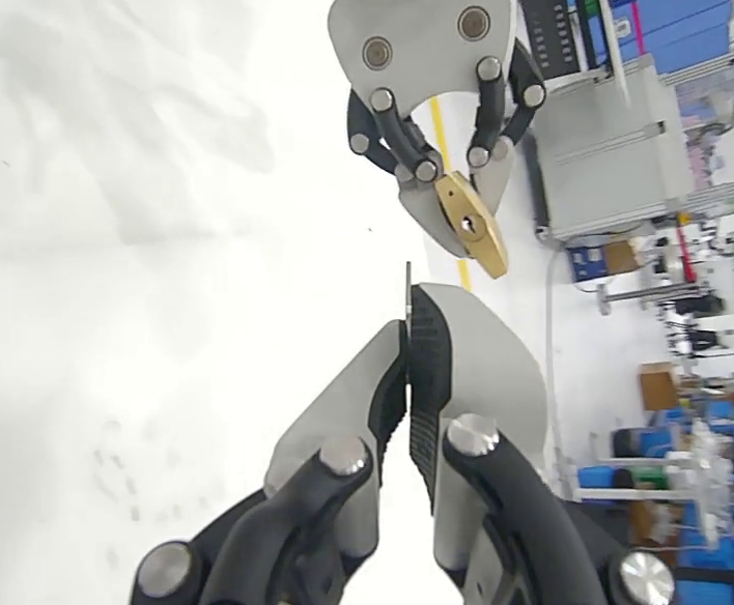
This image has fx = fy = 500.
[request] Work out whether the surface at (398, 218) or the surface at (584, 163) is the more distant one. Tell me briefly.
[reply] The surface at (584, 163) is deeper.
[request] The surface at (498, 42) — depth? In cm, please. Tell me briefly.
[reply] I'd estimate 21.0 cm.
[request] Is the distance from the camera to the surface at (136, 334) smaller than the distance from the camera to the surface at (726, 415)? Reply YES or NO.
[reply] YES
